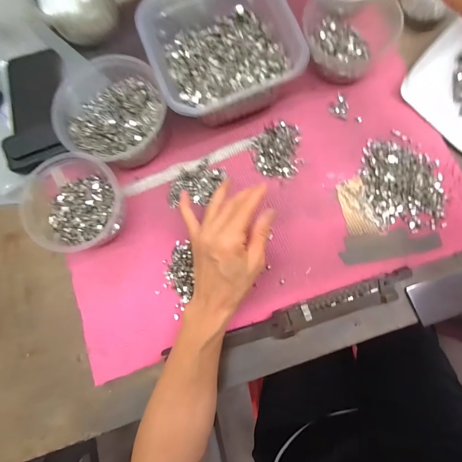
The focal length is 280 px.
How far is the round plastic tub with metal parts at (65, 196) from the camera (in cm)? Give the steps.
Edges: (19, 202), (124, 202)
Physical span ≈ 13.1 cm
Span in pixels = 124 - 19 = 105 px
Distance from the camera = focal length × physical span / span in pixels = 280 × 13.1 / 105 = 34.9 cm
